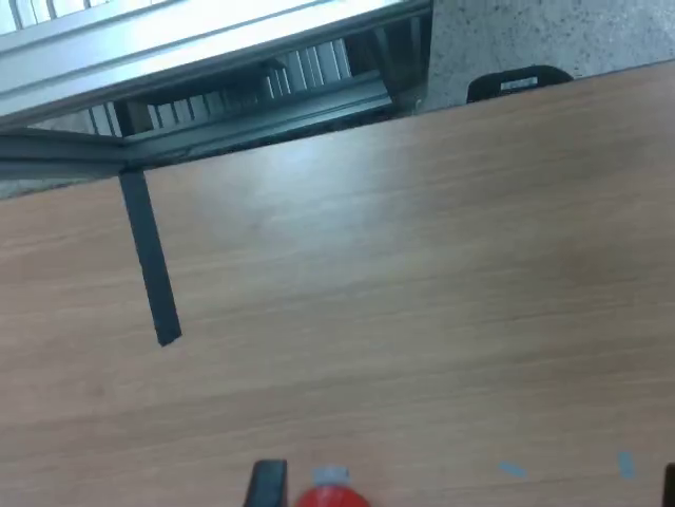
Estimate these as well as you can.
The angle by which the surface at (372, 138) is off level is 0 deg.
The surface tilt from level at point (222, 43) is 8 deg.
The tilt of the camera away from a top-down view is 11 deg.
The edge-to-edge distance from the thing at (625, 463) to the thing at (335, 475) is 0.230 m.
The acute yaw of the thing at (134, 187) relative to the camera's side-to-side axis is 78 deg.
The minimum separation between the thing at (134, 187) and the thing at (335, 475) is 0.173 m.
